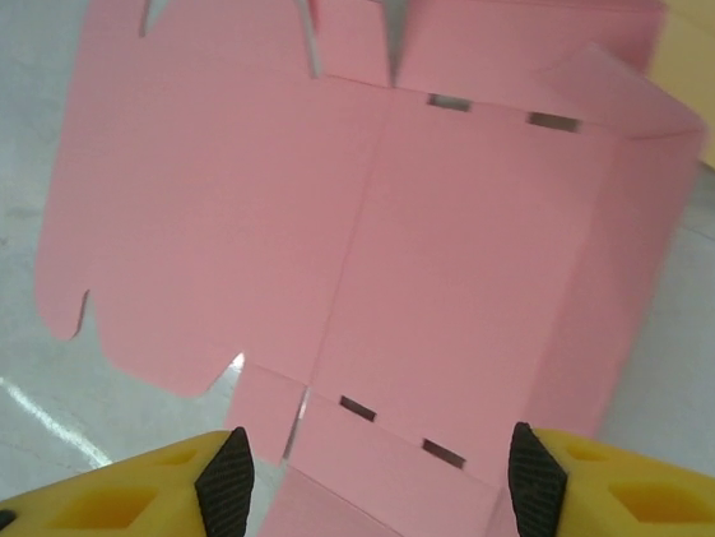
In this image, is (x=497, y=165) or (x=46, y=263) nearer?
(x=497, y=165)

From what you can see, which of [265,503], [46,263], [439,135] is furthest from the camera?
[46,263]

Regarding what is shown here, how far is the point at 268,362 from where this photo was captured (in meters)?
0.256

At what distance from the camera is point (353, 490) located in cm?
24.7

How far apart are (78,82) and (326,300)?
18.7 cm

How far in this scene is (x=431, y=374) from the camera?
0.232 meters

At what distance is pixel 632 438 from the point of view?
0.683 ft

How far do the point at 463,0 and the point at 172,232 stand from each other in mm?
182

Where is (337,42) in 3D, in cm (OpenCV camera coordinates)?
(-0.9, -10.4, 23.1)

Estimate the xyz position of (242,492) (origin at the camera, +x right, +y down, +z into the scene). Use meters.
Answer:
(-0.021, 0.041, 0.092)

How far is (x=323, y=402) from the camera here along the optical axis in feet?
0.817

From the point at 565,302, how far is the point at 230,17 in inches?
8.29

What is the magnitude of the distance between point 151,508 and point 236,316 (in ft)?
0.651

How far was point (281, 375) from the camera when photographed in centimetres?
25.5

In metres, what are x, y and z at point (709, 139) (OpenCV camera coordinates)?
(0.137, -0.050, 0.189)

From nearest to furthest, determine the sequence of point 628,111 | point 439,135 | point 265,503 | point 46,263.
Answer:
point 628,111 → point 439,135 → point 265,503 → point 46,263

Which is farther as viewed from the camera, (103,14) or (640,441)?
(103,14)

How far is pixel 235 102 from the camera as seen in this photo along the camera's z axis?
0.252 meters

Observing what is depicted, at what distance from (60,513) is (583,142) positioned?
21.1cm

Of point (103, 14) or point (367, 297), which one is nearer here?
point (367, 297)

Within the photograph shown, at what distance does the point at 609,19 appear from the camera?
0.632 ft

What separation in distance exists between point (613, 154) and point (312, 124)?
0.134 m

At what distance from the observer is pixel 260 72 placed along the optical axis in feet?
0.809
